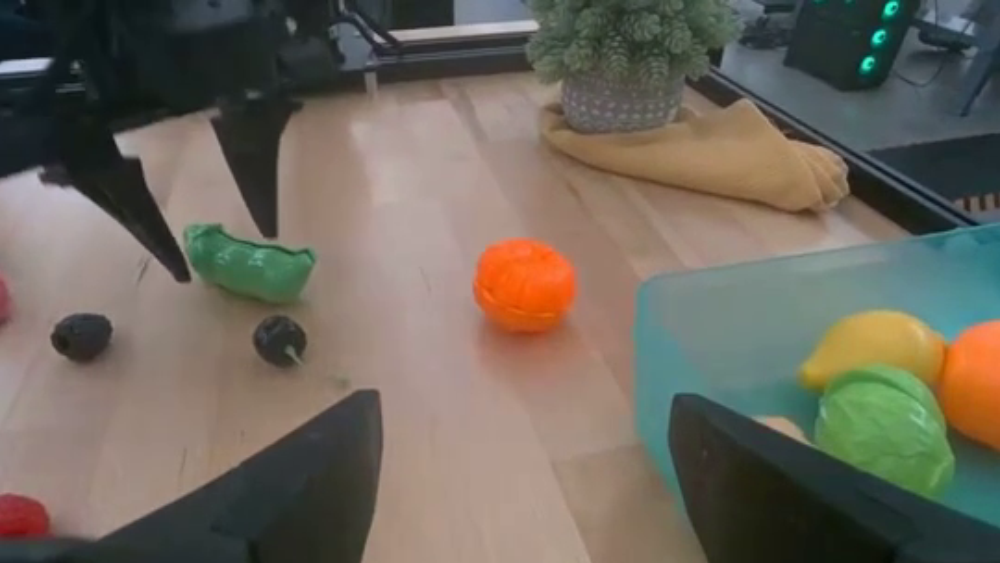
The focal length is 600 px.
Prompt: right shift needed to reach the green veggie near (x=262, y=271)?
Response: no

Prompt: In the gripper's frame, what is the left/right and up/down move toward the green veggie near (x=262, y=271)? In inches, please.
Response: The gripper should go 4.8 inches left and 1.1 inches down.

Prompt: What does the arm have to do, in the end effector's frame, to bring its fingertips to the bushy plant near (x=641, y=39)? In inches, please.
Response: The TCP reaches the bushy plant near (x=641, y=39) after a tool-frame translation of 4.1 inches right, 3.8 inches up and 13.5 inches forward.

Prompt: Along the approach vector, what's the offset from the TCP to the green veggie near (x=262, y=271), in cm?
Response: 21.4 centimetres from the fingertips.

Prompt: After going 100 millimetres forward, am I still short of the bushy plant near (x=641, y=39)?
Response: yes

